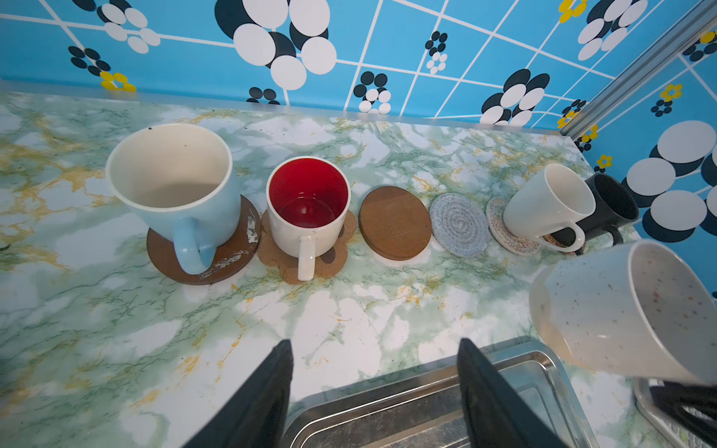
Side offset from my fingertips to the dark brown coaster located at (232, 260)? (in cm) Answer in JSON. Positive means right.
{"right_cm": -15.8}
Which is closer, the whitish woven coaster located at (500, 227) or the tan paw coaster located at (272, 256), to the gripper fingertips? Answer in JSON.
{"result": "tan paw coaster"}
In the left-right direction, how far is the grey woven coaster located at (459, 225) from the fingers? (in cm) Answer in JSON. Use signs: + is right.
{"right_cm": 14.2}
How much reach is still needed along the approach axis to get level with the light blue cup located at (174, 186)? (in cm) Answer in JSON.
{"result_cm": 17.4}
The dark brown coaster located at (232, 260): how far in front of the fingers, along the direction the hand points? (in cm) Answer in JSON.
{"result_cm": 17.0}
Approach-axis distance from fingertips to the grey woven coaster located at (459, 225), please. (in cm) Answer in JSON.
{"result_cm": 28.4}
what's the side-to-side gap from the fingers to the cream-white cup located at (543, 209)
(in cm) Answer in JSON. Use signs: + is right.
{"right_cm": 24.0}
